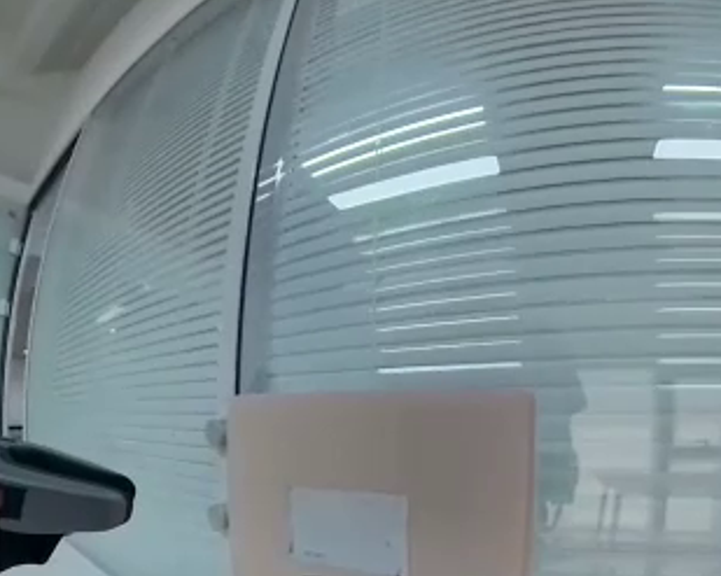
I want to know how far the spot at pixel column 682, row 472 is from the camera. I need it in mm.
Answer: 173 millimeters.
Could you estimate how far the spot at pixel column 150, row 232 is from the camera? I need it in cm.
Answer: 64.9 centimeters.
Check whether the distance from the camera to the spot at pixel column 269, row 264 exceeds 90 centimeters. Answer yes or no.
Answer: No.
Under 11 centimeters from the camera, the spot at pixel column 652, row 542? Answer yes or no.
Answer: No.
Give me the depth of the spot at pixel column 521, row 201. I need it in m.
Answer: 0.313 meters.
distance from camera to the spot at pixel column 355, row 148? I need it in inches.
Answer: 17.3 inches.
